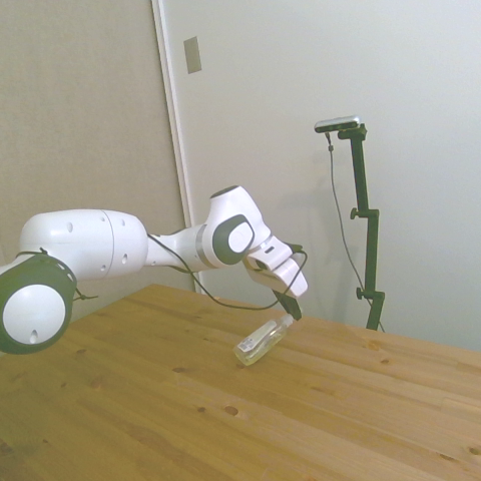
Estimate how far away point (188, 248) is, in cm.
78.8
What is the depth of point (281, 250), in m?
0.800
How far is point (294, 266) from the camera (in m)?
0.793
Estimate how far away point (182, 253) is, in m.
0.803
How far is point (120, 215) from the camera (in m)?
0.600
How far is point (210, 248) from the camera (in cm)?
74.1
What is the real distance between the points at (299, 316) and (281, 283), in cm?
13.7
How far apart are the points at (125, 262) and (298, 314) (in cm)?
47.2
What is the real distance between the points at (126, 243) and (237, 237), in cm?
24.0
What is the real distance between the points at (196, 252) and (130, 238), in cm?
20.4
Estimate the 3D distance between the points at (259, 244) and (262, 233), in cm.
2.2
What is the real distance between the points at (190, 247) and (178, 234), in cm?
5.3
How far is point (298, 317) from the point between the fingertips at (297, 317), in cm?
1.1
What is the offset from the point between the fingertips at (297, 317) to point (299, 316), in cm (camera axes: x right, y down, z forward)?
0.2, -0.4, -1.0
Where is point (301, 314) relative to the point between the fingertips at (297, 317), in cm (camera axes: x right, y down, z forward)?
0.7, -0.9, -0.9
